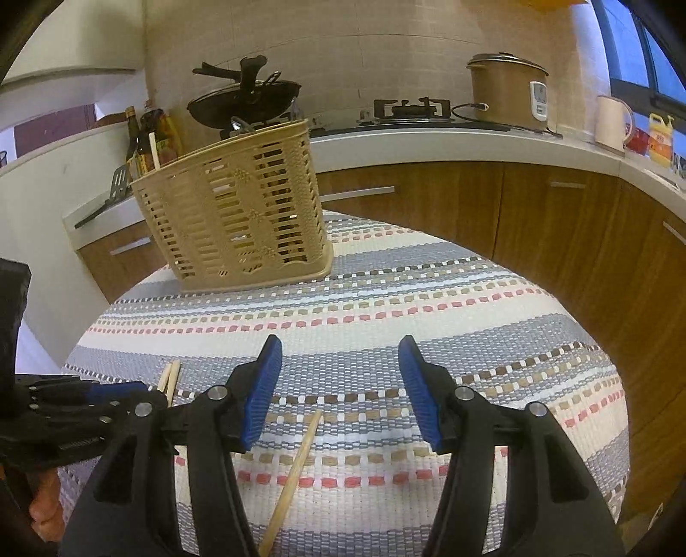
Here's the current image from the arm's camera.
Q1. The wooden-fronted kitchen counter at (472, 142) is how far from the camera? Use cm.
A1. 35.5 centimeters

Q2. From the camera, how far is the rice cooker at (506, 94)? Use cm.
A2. 50.4 centimeters

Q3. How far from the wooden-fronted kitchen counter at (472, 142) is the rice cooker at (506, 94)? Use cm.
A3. 42.2 centimeters

